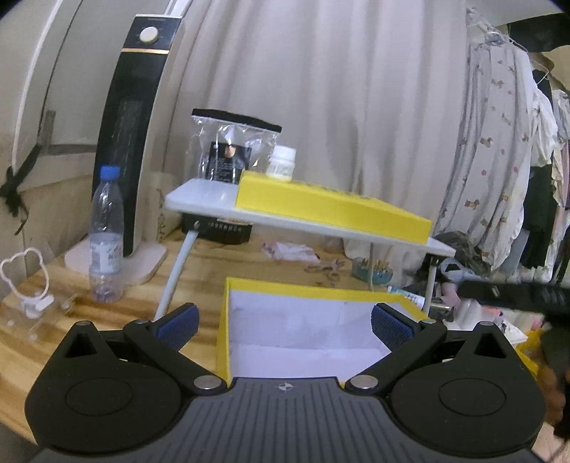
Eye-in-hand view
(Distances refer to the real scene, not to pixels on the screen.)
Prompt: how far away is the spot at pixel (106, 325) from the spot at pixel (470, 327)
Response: 104.9 cm

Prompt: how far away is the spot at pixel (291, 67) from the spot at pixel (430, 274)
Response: 78.6 cm

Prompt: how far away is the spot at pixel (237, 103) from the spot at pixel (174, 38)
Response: 42.5 cm

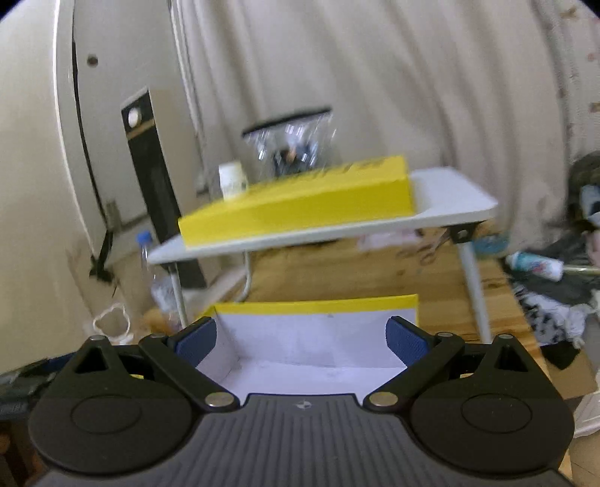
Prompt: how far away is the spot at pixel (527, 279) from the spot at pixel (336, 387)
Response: 55.6 cm

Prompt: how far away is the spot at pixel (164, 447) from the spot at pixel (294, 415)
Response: 2.8 cm

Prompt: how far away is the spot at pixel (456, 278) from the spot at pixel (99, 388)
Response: 61.6 cm

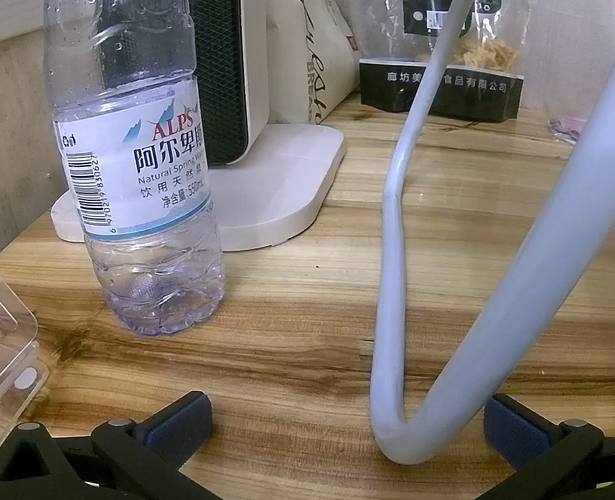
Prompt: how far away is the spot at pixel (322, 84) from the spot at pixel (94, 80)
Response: 36.2 cm

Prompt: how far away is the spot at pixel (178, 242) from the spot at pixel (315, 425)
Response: 9.4 cm

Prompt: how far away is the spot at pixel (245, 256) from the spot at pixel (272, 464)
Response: 13.6 cm

